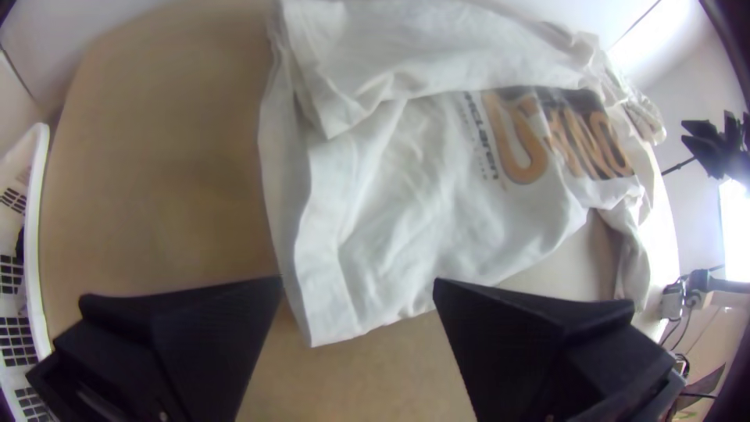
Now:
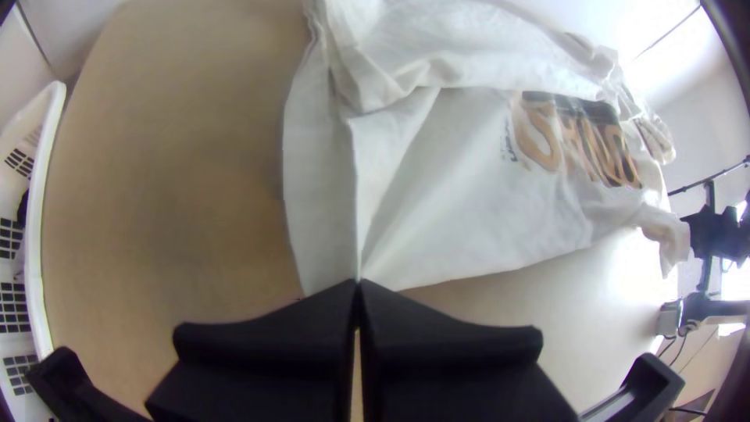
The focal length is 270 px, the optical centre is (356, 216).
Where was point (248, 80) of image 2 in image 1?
[215, 113]
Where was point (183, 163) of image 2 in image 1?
[161, 201]
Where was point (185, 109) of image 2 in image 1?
[159, 146]
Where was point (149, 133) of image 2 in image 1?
[128, 173]
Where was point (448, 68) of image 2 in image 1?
[413, 78]
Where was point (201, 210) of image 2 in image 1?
[181, 246]
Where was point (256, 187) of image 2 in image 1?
[229, 221]
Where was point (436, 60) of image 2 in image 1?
[399, 72]
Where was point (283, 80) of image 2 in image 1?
[249, 108]
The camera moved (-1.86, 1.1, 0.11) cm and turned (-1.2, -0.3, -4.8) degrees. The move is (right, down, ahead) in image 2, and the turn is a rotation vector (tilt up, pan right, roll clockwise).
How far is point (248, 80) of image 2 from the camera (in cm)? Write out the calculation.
Match in image 1: (215, 113)
Lens distortion: too large to triangulate
Depth by eye: about 17.9 cm
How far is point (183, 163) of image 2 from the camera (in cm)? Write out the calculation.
Match in image 1: (161, 201)
Lens distortion: too large to triangulate
Depth by eye: about 15.7 cm
